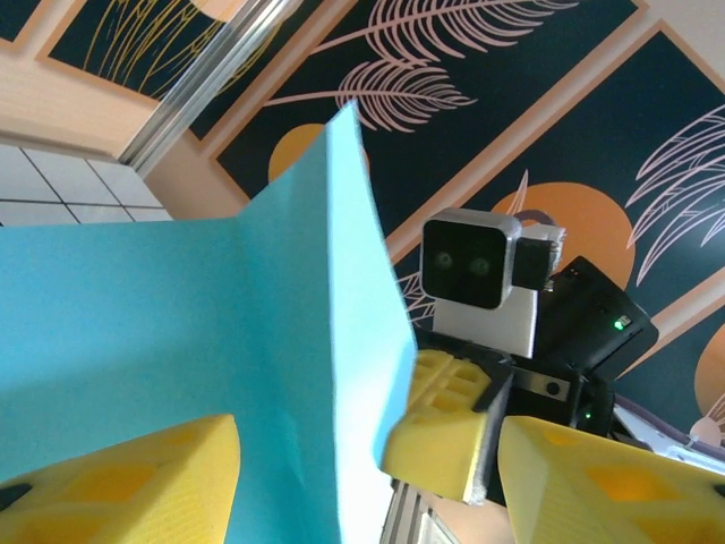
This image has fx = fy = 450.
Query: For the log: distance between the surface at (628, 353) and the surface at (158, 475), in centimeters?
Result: Just about 28.1 centimeters.
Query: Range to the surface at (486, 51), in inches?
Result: Depth: 26.2 inches.
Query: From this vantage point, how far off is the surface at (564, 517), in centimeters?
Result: It's roughly 6.6 centimeters from the lens.
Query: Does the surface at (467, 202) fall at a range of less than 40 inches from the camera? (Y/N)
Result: Y
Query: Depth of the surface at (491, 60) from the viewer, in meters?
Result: Roughly 0.664 meters from the viewpoint.
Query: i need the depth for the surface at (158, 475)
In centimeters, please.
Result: The camera is 6.8 centimeters from the surface at (158, 475).
